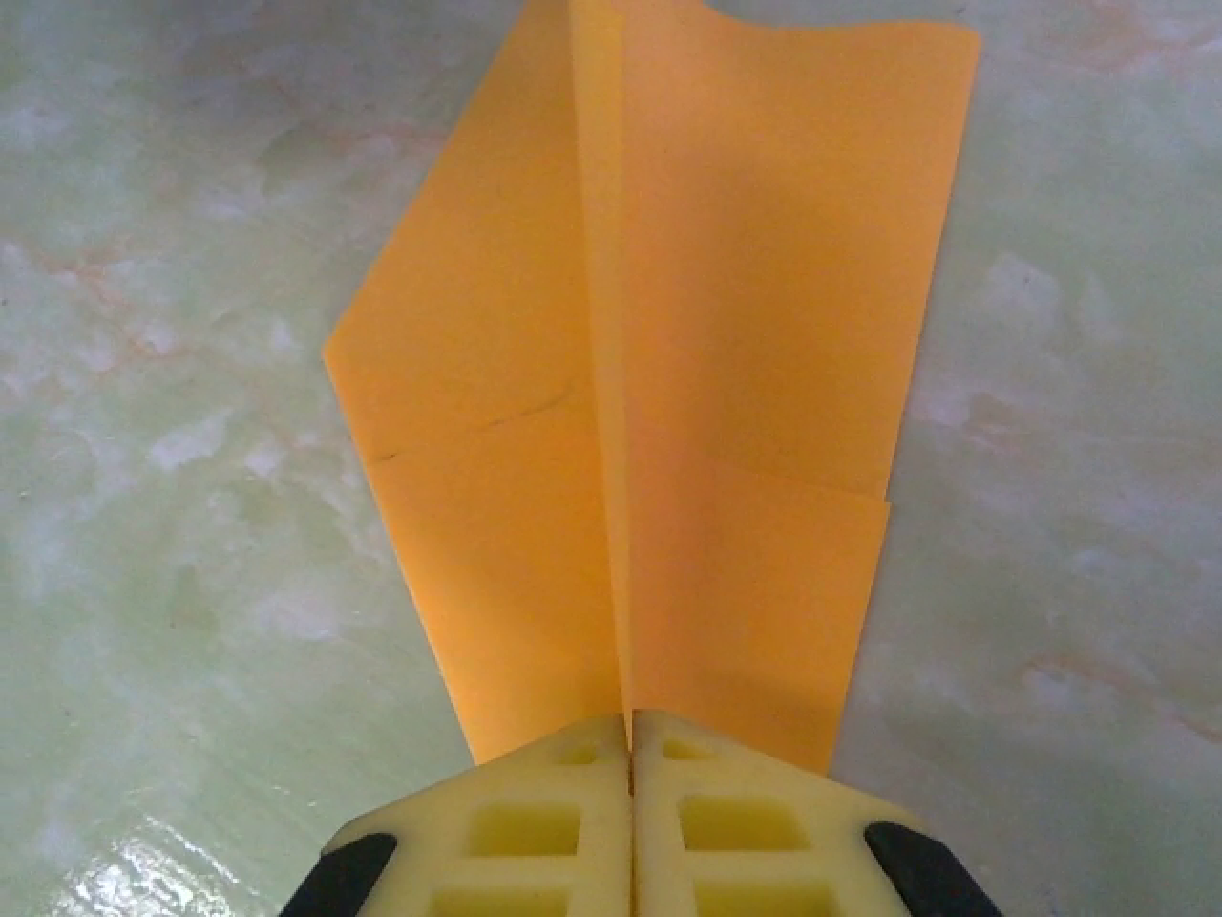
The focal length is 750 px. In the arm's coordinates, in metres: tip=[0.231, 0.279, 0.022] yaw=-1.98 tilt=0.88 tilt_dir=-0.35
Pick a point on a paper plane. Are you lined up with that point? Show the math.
Paper plane: at (667, 344)
Where the gripper would land if it went straight down: (636, 756)
Error right in the picture ≈ 0.007 m
Error up in the picture ≈ 0.064 m
Picture right, in the arm's axes = (cos(yaw), sin(yaw)) = (cos(-1.98), sin(-1.98)) = (-0.398, -0.917)
Picture up, in the arm's axes = (-sin(yaw), cos(yaw)) = (0.917, -0.398)
Move = error right * picture right + error up * picture up = 0.007 * (-0.398, -0.917) + 0.064 * (0.917, -0.398) = (0.056, -0.032) m
Target = tip + move = (0.231, 0.279) + (0.056, -0.032) = (0.287, 0.247) m
Distance to move = sqrt(0.056^2 + (-0.032)^2) = 0.064 m
Lined up (within 0.02 m)? 0.064 >= 0.02, so no
